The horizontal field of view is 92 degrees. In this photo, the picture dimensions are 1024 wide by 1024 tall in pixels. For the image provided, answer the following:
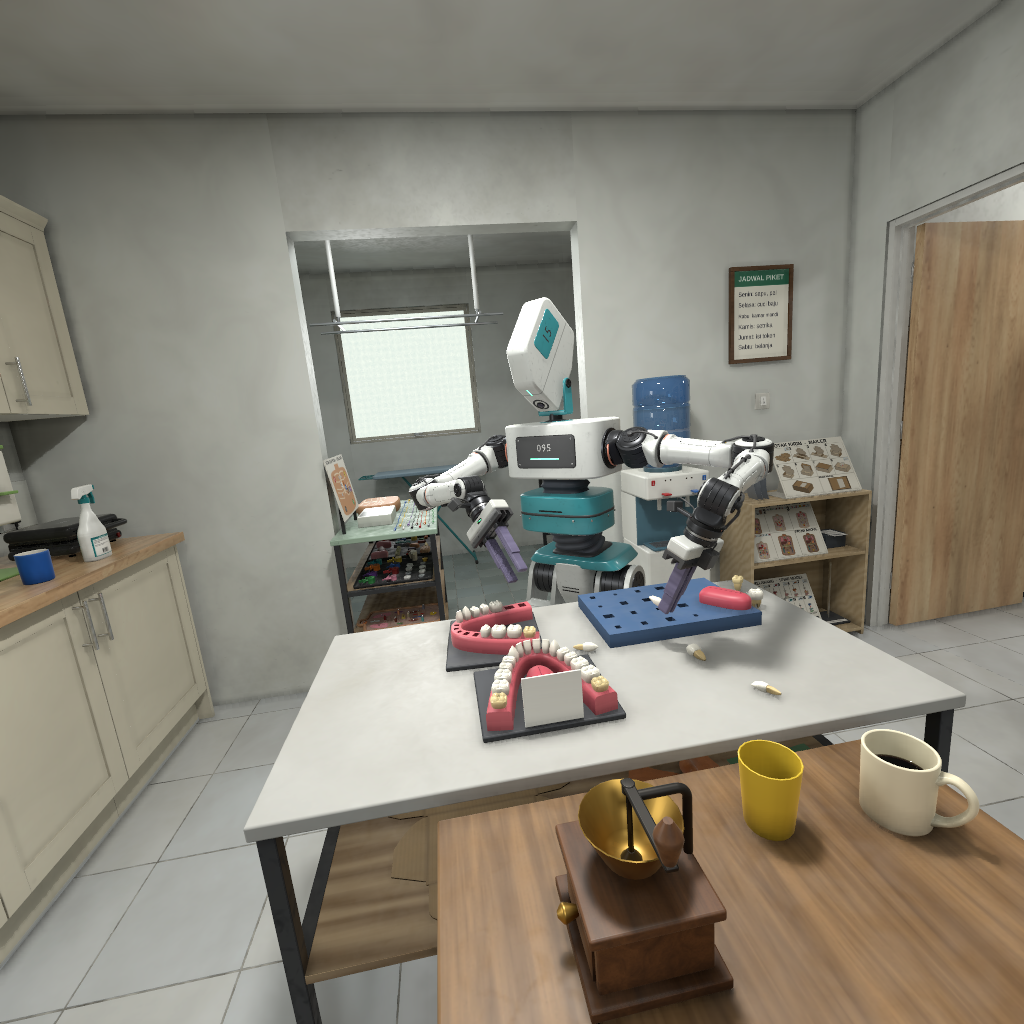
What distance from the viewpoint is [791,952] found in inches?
19.22

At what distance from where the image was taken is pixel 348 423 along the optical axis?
4447 millimetres

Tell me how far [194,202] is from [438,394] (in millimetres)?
2579

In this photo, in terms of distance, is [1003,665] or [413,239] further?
[413,239]

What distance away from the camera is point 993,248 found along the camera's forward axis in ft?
7.62

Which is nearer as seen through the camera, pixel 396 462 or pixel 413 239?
pixel 413 239

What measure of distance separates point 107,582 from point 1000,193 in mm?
4511

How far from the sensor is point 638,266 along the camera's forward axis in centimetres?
235.6

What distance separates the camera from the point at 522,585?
3.76 m

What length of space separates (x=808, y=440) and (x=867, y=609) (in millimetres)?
993

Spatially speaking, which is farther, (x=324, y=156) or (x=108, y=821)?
(x=324, y=156)

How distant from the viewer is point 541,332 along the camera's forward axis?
1.33 meters

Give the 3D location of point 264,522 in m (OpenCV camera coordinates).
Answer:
(-1.172, 0.050, 2.316)

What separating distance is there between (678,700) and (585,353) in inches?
74.51

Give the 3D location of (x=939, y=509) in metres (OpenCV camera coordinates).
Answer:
(2.222, -0.013, 2.540)

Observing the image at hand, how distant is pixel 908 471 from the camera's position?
246.3 centimetres

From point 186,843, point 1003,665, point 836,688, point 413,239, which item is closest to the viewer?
point 836,688

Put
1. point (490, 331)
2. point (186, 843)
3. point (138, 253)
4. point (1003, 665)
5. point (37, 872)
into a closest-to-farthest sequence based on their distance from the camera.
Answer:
point (37, 872)
point (186, 843)
point (138, 253)
point (1003, 665)
point (490, 331)

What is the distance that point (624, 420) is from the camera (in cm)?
248.5

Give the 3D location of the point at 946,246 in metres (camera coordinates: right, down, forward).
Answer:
(2.024, -1.237, 2.277)

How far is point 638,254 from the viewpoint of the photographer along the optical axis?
2.35 metres

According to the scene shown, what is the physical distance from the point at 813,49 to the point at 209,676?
3.79 meters

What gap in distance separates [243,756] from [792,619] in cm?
213.1
